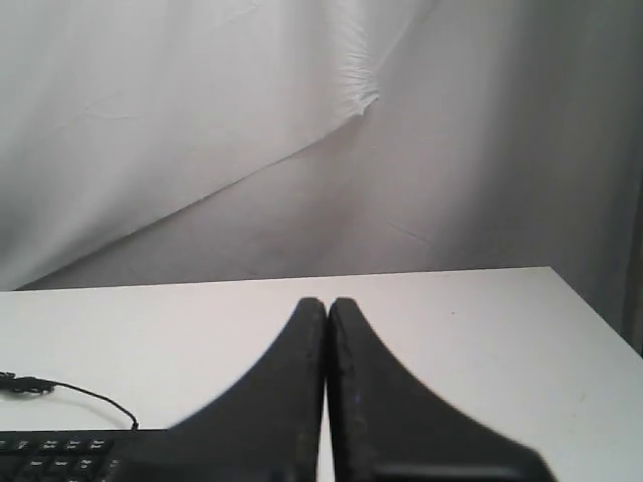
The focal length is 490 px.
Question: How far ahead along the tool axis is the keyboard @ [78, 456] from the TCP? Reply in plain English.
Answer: I'd say 195 millimeters.

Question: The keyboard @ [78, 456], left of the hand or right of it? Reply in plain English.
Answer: Left, judging by the image.

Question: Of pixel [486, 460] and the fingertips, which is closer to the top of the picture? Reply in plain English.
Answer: The fingertips are closer to the top edge than pixel [486, 460].

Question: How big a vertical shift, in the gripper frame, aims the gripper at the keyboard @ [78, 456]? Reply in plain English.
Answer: Jog 228 millimeters down.

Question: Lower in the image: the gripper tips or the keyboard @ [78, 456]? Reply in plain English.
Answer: In the image, the keyboard @ [78, 456] appears lower than the gripper tips.

